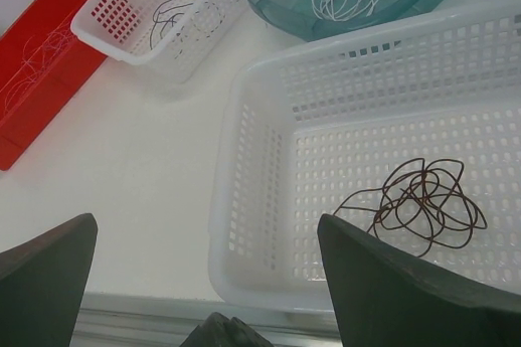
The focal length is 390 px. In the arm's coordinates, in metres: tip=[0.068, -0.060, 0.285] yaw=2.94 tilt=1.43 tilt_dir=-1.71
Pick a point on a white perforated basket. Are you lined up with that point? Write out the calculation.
White perforated basket: at (324, 117)
Spot straight below the gripper: (344, 325)
Gap right in the picture: about 0.020 m (as if seen from straight overhead; perspective puts the point's pixel left of the landing spot)
Gap up in the picture: about 0.232 m
Picture right, in the arm's axes = (cos(yaw), sin(yaw)) = (cos(2.94), sin(2.94)) = (-0.980, 0.200)
Picture up, in the arm's axes = (-sin(yaw), cos(yaw)) = (-0.200, -0.980)
Move = gap right * picture right + gap up * picture up = 0.020 * (-0.980, 0.200) + 0.232 * (-0.200, -0.980) = (-0.066, -0.223) m
Goal = tip + move = (0.068, -0.060) + (-0.066, -0.223) = (0.002, -0.283) m
Distance to move = sqrt((-0.066)^2 + (-0.223)^2) = 0.233 m
Lined up (within 0.02 m)? 0.233 >= 0.02, so no
